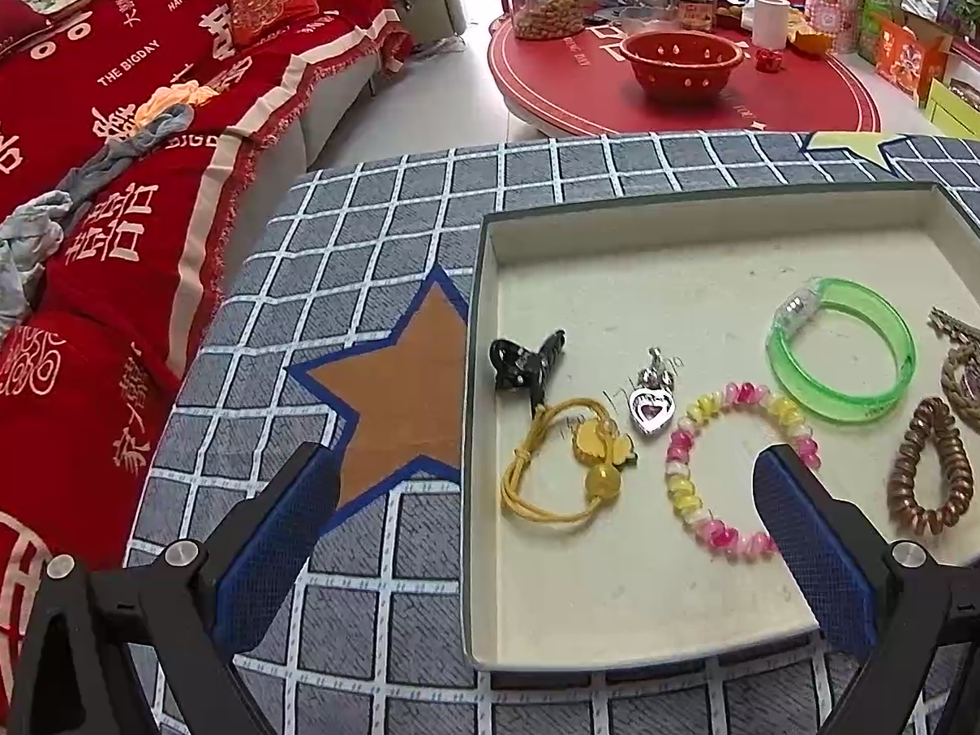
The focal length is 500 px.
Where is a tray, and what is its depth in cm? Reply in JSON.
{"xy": [614, 592], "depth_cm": 15.4}
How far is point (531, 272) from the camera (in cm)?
26.9
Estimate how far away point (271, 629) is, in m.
0.15
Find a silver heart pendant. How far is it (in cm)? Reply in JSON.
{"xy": [651, 406], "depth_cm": 20.0}
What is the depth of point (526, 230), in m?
0.26
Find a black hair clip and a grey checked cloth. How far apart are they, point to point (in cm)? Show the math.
Black hair clip: at (520, 369), depth ≈ 20.6 cm
Grey checked cloth: at (362, 676), depth ≈ 13.8 cm
Gap across the image ≈ 12.4 cm
Depth gap = 20.6 - 13.8 = 6.8 cm
Distance = √(gap across the image² + depth gap²) = √(12.4² + 6.8²) = 14.1 cm
